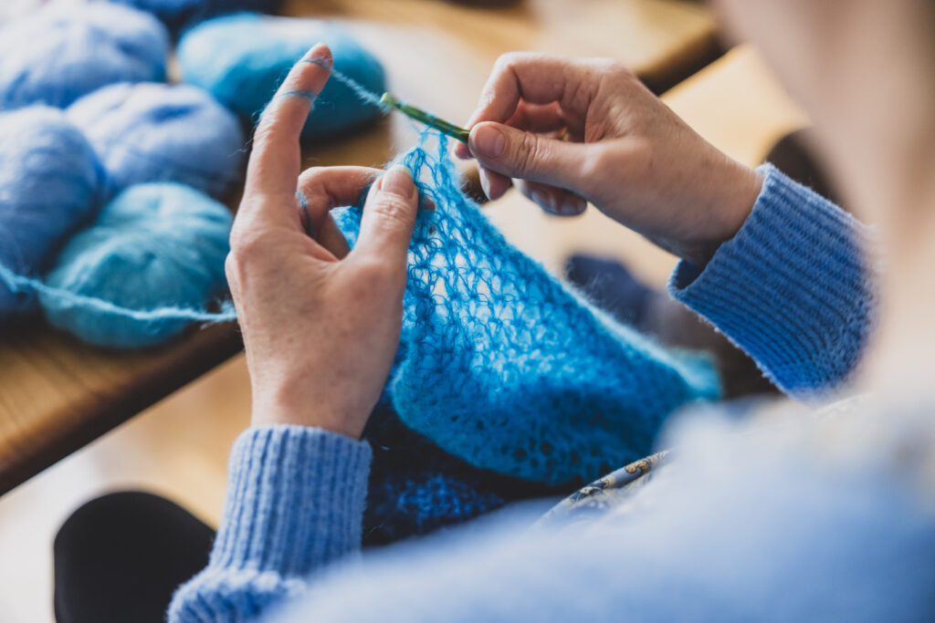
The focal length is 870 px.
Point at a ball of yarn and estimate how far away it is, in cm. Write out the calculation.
Location: (269, 57)
Opposite edges: (180, 43), (383, 89)
Apparent span = sqrt((383 - 180)**2 + (89 - 43)**2) = 208 px
Physical span ~ 13.0 cm
Depth = focal length * physical span / apparent span = 870 * 13.0 / 208 = 54.4 cm
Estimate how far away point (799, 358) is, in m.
0.427
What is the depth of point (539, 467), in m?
0.421
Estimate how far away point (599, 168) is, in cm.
39.5
